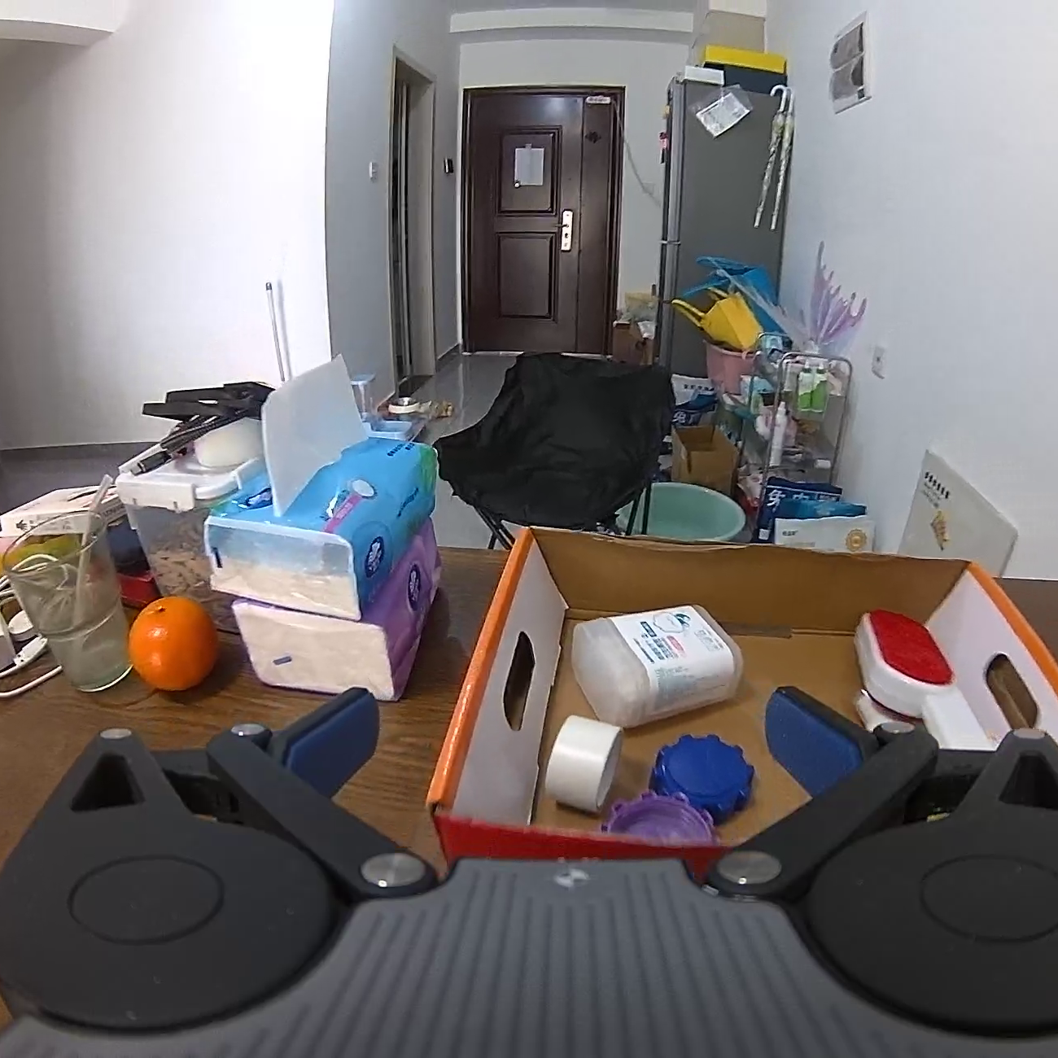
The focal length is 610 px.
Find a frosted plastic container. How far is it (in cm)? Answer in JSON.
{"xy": [647, 666], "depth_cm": 32.7}
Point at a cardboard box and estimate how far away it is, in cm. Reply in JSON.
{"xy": [791, 608], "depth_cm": 41.8}
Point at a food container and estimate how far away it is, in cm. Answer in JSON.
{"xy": [168, 501], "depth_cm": 33.3}
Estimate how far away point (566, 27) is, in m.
3.205
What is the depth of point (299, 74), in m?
1.807
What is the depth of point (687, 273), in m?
2.640
